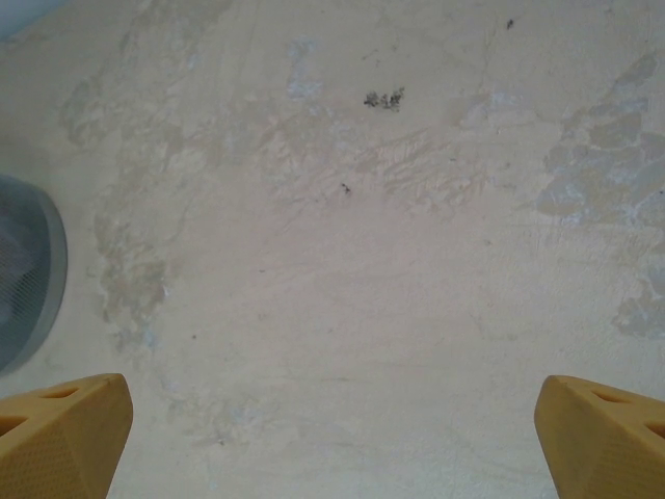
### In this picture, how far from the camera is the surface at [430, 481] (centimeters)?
Close to 26.3 centimeters.

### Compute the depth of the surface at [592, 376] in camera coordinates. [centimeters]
Depth: 24.1 centimeters.

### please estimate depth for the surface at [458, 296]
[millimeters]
About 274 millimeters from the camera.

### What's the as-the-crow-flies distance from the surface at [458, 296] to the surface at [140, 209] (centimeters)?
Around 29.3 centimeters, point to point.

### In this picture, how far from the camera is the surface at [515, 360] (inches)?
Maybe 10.1 inches.

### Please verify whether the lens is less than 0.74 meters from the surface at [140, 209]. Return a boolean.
true

